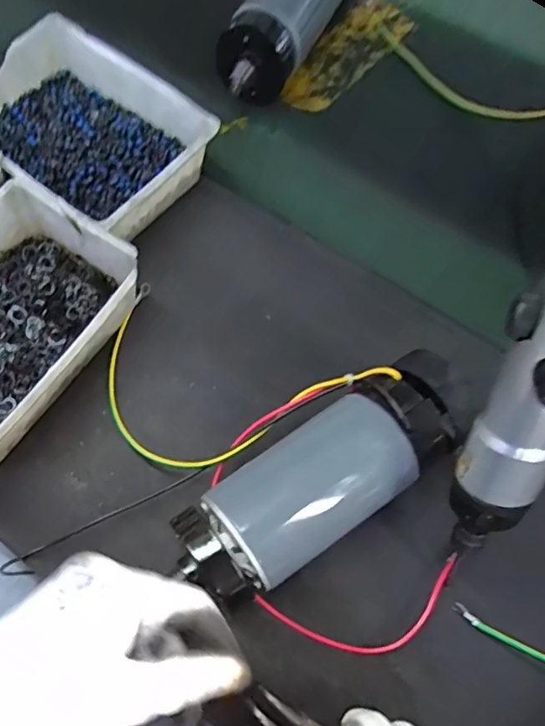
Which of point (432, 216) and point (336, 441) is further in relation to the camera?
point (432, 216)

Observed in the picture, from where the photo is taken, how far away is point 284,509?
324mm

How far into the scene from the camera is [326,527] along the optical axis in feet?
1.07

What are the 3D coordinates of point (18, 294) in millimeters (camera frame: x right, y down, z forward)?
(-200, -53, 414)

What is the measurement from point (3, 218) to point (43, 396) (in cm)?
16.1

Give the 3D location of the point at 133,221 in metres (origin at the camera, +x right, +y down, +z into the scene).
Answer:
(-0.117, -0.114, 0.455)

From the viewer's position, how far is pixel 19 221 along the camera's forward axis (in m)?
0.44

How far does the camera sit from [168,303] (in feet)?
1.45

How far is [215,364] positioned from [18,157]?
10.56 inches

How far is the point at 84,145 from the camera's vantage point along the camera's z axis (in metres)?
0.51

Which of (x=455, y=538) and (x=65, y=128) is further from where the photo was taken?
(x=65, y=128)

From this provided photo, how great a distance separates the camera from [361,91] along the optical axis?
1.962ft

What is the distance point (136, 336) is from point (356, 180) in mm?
253

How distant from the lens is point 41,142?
0.51m

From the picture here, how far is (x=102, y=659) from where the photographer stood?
0.22 m

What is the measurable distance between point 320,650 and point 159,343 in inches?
9.99

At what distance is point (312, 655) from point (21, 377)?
29.0cm

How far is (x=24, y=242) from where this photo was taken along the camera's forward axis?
45.0 cm

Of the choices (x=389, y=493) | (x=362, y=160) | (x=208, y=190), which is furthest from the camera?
(x=362, y=160)

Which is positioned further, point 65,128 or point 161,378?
point 65,128

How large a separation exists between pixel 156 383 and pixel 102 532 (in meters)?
0.12

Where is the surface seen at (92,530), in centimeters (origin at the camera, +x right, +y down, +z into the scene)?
(-12.4, 11.5, 34.6)

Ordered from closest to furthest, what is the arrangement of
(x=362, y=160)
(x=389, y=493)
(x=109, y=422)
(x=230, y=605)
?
(x=230, y=605)
(x=389, y=493)
(x=109, y=422)
(x=362, y=160)
